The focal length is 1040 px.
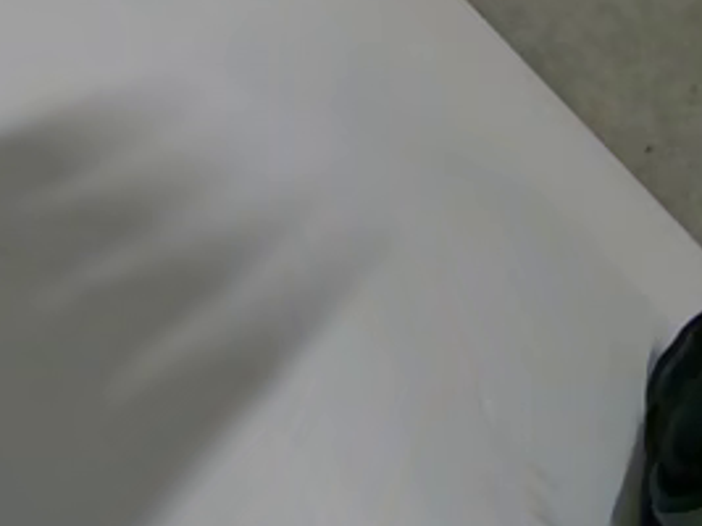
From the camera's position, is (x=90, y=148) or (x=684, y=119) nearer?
(x=90, y=148)

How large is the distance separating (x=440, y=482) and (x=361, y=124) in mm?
159

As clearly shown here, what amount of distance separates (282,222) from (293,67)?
0.099 m

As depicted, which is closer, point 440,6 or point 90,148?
point 90,148

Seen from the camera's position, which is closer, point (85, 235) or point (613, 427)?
point (85, 235)

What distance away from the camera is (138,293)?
0.241 m

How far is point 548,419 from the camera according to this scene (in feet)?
1.152

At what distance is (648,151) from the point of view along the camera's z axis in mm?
652

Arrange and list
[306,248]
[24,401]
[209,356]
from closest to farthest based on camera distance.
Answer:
[24,401]
[209,356]
[306,248]

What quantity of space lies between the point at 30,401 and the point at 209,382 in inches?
1.98

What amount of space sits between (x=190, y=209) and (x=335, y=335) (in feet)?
0.174

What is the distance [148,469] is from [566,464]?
0.169m

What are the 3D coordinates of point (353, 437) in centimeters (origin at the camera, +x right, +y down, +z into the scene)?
(0.0, 4.4, 26.8)

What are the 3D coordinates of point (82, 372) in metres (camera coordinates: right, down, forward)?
(-0.056, 0.023, 0.214)

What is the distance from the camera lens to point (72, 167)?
0.252 metres

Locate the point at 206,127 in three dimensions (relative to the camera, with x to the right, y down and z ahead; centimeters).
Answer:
(-4.4, -4.1, 31.0)

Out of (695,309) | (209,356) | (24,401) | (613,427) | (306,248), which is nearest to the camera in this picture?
(24,401)

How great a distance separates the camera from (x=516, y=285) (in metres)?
0.403

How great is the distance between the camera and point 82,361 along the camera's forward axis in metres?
0.216

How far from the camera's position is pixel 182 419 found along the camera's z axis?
22.8 cm

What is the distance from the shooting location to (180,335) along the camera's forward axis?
24.3 cm

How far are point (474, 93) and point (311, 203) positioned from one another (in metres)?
0.225

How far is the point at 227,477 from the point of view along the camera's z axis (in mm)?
227
